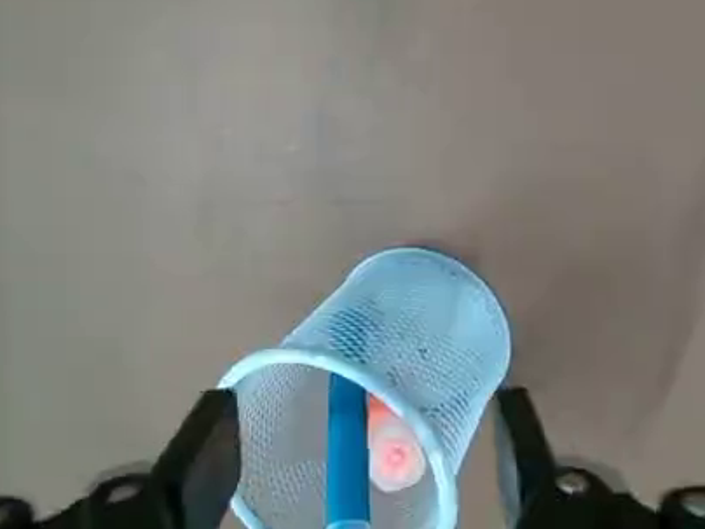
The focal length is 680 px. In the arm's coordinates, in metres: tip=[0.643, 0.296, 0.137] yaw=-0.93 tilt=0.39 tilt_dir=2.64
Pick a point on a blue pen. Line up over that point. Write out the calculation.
Blue pen: at (348, 451)
Going straight down, the gripper lands at: (502, 222)
Gap right in the image ≈ -0.031 m
Gap up in the image ≈ -0.055 m
Image right, in the arm's axes = (cos(yaw), sin(yaw)) = (cos(-0.93), sin(-0.93)) = (0.598, -0.802)
Image up, in the arm's axes = (-sin(yaw), cos(yaw)) = (0.802, 0.598)
Move = gap right · image right + gap up · image up = -0.031 · (0.598, -0.802) + (-0.055) · (0.802, 0.598) = (-0.063, -0.008) m
Target = tip + move = (0.643, 0.296) + (-0.063, -0.008) = (0.580, 0.288) m
Length of the move = √((-0.063)² + (-0.008)²) = 0.064 m
Lined up already (within 0.02 m)? 0.064 ≥ 0.02, so no
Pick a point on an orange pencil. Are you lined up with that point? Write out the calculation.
Orange pencil: at (396, 458)
Going straight down, the gripper lands at: (502, 222)
Gap right in the image ≈ -0.018 m
Gap up in the image ≈ -0.065 m
Image right, in the arm's axes = (cos(yaw), sin(yaw)) = (cos(-0.93), sin(-0.93)) = (0.598, -0.802)
Image up, in the arm's axes = (-sin(yaw), cos(yaw)) = (0.802, 0.598)
Move = gap right · image right + gap up · image up = -0.018 · (0.598, -0.802) + (-0.065) · (0.802, 0.598) = (-0.063, -0.024) m
Target = tip + move = (0.643, 0.296) + (-0.063, -0.024) = (0.580, 0.272) m
Length of the move = √((-0.063)² + (-0.024)²) = 0.067 m
Lined up (within 0.02 m)? 0.067 ≥ 0.02, so no
